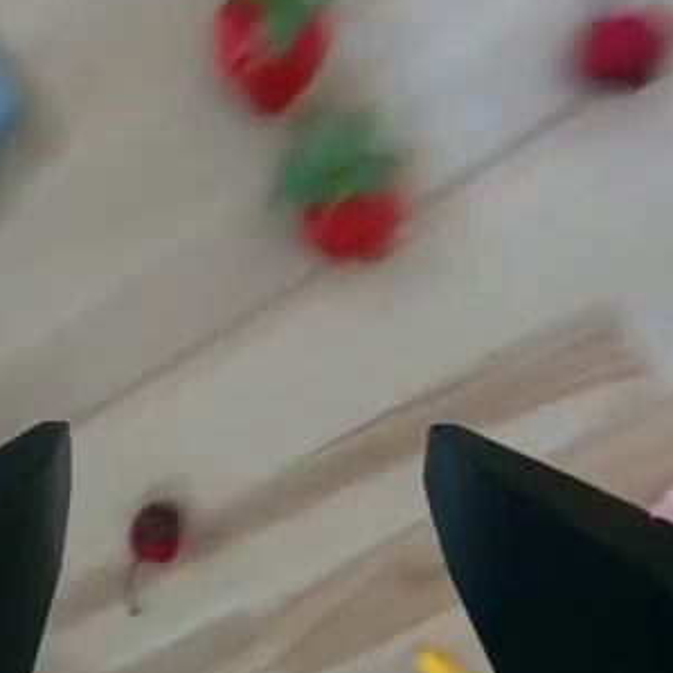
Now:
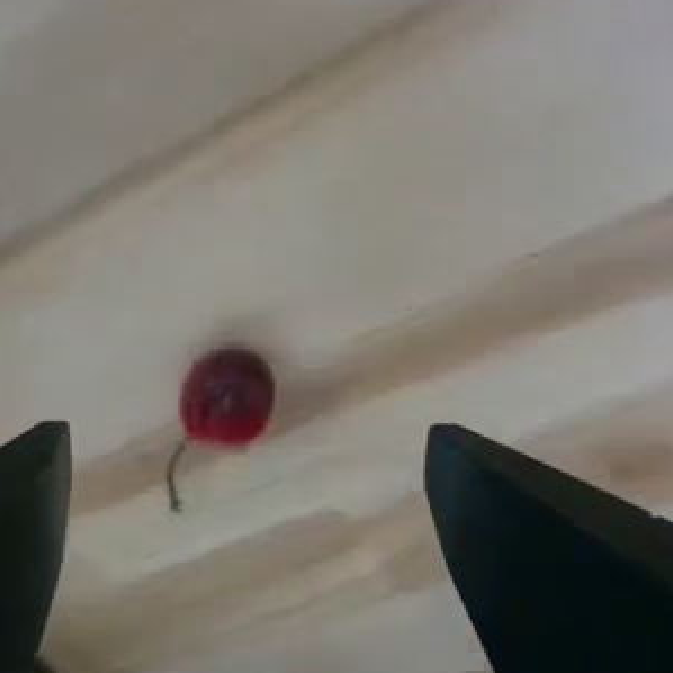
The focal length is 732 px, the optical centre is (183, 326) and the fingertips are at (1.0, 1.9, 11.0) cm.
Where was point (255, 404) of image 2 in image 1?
[171, 534]
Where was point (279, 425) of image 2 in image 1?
[193, 550]
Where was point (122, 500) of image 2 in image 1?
[98, 609]
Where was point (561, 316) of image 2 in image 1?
[353, 477]
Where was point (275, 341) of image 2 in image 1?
[188, 496]
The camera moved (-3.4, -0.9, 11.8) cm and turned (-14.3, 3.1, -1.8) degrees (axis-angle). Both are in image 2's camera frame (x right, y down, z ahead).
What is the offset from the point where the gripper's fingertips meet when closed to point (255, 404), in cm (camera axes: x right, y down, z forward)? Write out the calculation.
Match in image 1: (171, 534)
Lens distortion: small
Corrected for the turn = (171, 534) rotated by (14.3, -3.1, 1.8) degrees = (129, 345)
Disparity in x = 129 - 255 = -126 px
Pixels from centre = 129 - 183 = -54 px
Depth = (focal length × move right - pixels from centre × move ahead) / disparity = (732 × (-3.4) - (-54) × 11.8) / (-126) = (-2488.8 - (-637.2)) / (-126) = -1851.6 / (-126) = 14.7 cm
Right of the camera = (x - centre x) × depth / focal length = (255 - 183) × 14.7 / 732 = 1.4 cm
Down from the camera = (y - centre y) × depth / focal length = (404 - 326) × 14.7 / 732 = 1.6 cm
From the fingertips = (right, down, depth) - fingertips = (1.4, 1.6, 14.7) - (1.0, 1.9, 11.0) = (0.4, -0.3, 3.7) cm
Between the fingers? no
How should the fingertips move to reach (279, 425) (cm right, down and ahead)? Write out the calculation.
Match in image 1: (193, 550)
Lens distortion: small
Corrected for the turn = (193, 550) rotated by (14.3, -3.1, 1.8) degrees = (150, 360)
Disparity in x = 150 - 279 = -129 px
Pixels from centre = 150 - 183 = -33 px
Depth = (focal length × move right - pixels from centre × move ahead) / disparity = (732 × (-3.4) - (-33) × 11.8) / (-129) = (-2488.8 - (-389.4)) / (-129) = -2099.4 / (-129) = 16.3 cm
Right of the camera = (x - centre x) × depth / focal length = (279 - 183) × 16.3 / 732 = 2.1 cm
Down from the camera = (y - centre y) × depth / focal length = (425 - 326) × 16.3 / 732 = 2.2 cm
From the fingertips = (right, down, depth) - fingertips = (2.1, 2.2, 16.3) - (1.0, 1.9, 11.0) = (1.1, 0.3, 5.3) cm
Between the fingers? no
